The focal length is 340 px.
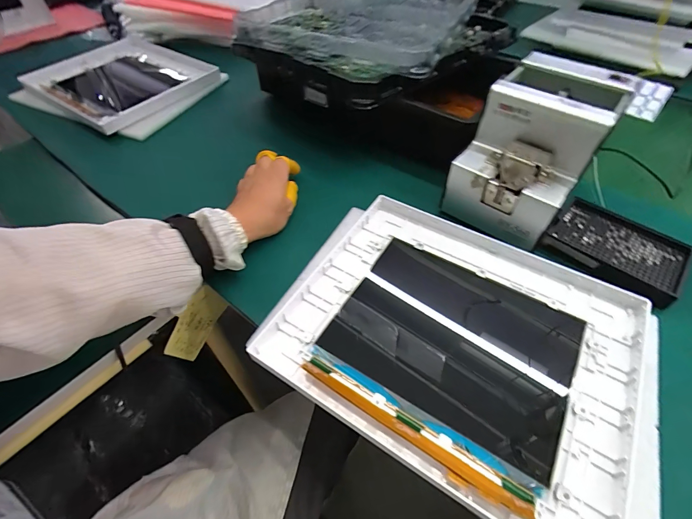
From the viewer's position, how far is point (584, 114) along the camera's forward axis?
0.330m

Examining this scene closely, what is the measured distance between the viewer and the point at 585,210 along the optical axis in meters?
0.434

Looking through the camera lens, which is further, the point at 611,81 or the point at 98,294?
the point at 611,81

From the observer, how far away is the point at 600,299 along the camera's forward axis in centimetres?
35.2

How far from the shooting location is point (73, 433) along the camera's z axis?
783 mm

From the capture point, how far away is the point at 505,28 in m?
0.640

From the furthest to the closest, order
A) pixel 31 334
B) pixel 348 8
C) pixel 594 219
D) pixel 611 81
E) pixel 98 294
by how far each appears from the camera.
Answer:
pixel 348 8 > pixel 594 219 > pixel 611 81 > pixel 98 294 > pixel 31 334

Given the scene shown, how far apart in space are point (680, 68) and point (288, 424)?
975 mm

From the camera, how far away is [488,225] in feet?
1.373

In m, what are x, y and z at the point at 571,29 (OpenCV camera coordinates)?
(0.499, -0.509, 0.752)

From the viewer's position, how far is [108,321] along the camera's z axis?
284mm

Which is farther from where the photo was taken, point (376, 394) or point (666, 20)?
point (666, 20)

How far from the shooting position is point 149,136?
2.161 ft

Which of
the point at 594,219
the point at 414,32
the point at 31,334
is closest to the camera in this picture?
the point at 31,334

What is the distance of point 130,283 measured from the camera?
29.4cm

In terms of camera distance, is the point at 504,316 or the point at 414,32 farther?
the point at 504,316

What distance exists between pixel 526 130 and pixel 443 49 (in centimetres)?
22.9

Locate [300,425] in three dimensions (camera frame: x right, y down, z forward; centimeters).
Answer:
(-6.8, 25.0, 51.2)

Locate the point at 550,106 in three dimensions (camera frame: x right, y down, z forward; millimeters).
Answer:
(203, -151, 337)

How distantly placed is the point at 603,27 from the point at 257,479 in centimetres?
108.5

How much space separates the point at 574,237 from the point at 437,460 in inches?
12.27

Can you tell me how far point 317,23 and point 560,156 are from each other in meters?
0.523

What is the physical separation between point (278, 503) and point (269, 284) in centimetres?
27.4
